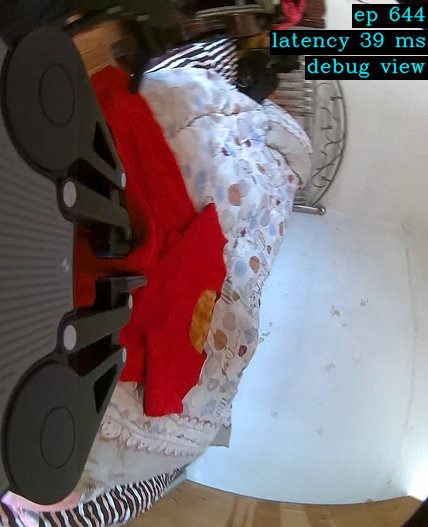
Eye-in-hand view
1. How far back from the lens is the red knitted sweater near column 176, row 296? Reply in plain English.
It's about 414 millimetres away.
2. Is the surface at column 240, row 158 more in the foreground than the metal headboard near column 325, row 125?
yes
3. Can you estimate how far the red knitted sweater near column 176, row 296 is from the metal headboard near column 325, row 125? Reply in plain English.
Roughly 1636 millimetres.
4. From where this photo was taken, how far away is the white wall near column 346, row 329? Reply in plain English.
It's roughly 1443 millimetres from the lens.
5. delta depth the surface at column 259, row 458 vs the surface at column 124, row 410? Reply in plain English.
Roughly 802 millimetres farther from the camera.
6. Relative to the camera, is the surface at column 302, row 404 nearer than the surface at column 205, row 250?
no
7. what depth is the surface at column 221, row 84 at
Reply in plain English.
I'd estimate 640 millimetres.
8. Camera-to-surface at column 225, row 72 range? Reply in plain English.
It's about 707 millimetres away.
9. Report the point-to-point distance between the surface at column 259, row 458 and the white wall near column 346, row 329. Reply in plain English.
Best guess: 1039 millimetres.
